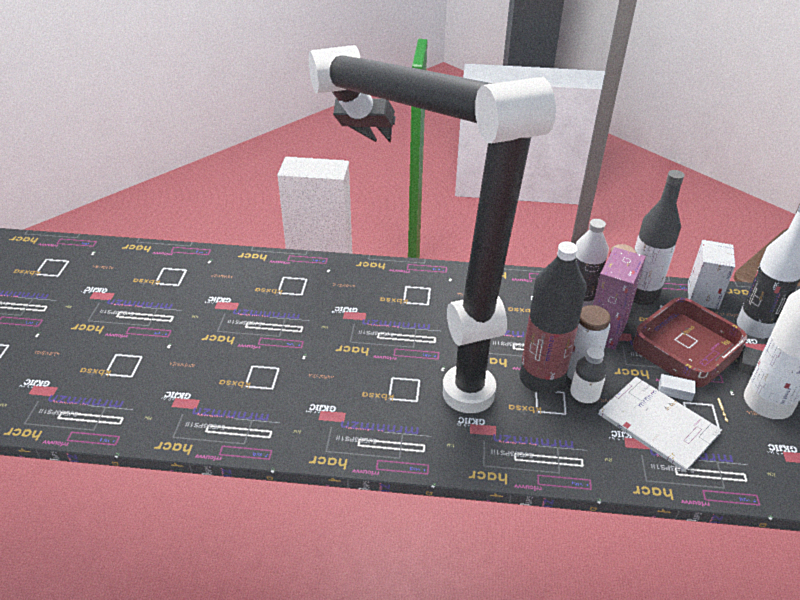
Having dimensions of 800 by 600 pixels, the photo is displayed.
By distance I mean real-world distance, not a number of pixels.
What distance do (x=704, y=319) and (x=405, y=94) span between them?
82.1cm

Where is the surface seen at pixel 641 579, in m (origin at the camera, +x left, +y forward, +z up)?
(-0.691, 2.139, -0.800)

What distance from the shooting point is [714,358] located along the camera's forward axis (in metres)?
1.476

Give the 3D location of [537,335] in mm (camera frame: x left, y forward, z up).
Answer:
(-244, 1324, -63)

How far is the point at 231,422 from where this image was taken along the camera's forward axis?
1.345 m

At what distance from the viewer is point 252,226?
3420mm

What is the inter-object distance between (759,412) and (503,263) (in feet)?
1.983

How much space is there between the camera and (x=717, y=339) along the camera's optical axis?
151.7cm

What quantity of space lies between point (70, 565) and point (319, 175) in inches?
54.28

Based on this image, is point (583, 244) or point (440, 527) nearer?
point (583, 244)

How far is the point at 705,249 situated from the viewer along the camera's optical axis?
5.107 feet

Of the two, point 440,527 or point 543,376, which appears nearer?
point 543,376

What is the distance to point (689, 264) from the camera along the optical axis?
3244mm

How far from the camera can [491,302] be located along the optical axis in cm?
120.9

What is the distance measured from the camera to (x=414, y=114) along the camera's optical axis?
254.4 cm

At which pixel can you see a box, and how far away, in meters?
[618, 290], 1.406 meters

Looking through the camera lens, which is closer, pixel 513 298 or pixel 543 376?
pixel 543 376

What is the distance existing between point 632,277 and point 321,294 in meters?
0.643
